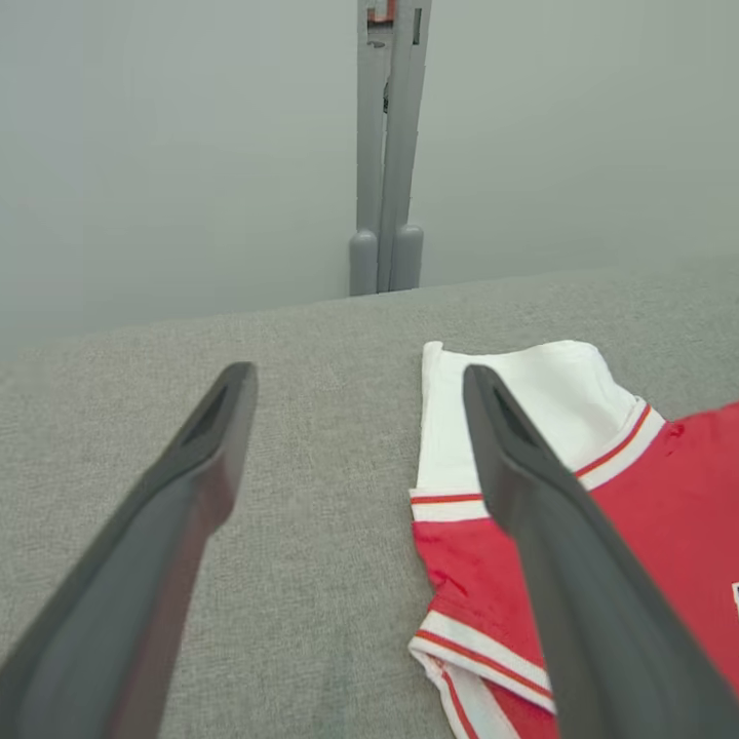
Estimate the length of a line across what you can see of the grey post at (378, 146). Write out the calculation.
True size ≈ 7.4 cm
Edge pixels: (357, 146), (416, 148)
Size in pixels = sqrt((416 - 357)^2 + (148 - 146)^2) = 59 px
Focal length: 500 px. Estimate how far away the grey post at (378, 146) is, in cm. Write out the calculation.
Distance from the camera = focal length * true size / size in pixels = 500 * 7.4 / 59 = 62.7 cm
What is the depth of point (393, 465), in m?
0.28
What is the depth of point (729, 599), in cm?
23.2
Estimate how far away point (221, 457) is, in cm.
8.5
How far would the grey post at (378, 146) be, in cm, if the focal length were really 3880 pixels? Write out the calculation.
Distance from the camera = focal length * true size / size in pixels = 3880 * 7.4 / 59 = 486.6 cm
